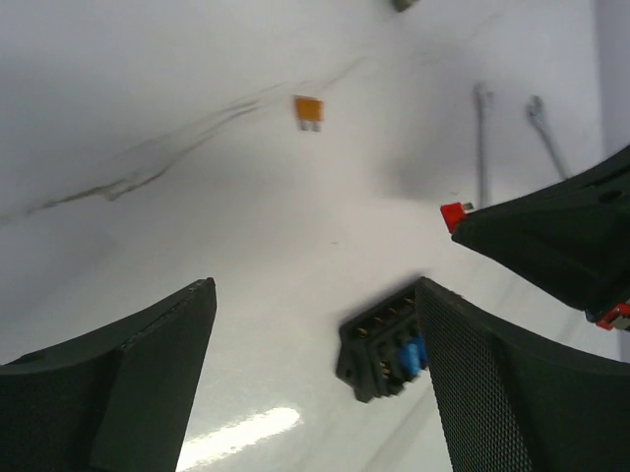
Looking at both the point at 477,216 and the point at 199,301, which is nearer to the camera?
the point at 199,301

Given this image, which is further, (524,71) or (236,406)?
(524,71)

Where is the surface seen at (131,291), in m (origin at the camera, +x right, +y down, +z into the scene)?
(-0.082, 0.024, 0.171)

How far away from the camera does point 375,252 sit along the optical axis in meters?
0.27

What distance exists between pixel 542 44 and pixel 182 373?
1.836 feet

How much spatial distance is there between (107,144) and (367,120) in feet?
0.56

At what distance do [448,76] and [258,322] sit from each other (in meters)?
0.27

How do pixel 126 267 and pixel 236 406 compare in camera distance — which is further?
pixel 236 406

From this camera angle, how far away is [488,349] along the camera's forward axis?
0.09 metres

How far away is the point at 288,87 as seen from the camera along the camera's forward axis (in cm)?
23.0

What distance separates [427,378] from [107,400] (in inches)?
10.62

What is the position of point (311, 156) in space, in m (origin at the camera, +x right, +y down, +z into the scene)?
(-0.002, -0.050, 0.238)

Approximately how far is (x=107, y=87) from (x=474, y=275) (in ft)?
1.03

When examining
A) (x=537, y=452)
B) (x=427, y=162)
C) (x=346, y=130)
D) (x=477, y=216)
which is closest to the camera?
(x=537, y=452)

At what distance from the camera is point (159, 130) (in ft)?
0.60

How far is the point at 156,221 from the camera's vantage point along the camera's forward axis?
0.18 meters

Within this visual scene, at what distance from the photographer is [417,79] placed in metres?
0.31

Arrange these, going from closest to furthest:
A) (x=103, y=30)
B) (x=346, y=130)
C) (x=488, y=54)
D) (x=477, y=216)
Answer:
(x=103, y=30) < (x=477, y=216) < (x=346, y=130) < (x=488, y=54)

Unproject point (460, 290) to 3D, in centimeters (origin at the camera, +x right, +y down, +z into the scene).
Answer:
(12.6, 4.6, 33.4)

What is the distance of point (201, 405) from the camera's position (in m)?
0.19

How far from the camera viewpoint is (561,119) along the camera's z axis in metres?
0.50

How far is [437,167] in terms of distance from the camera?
0.32m

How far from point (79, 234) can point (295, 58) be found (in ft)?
0.52
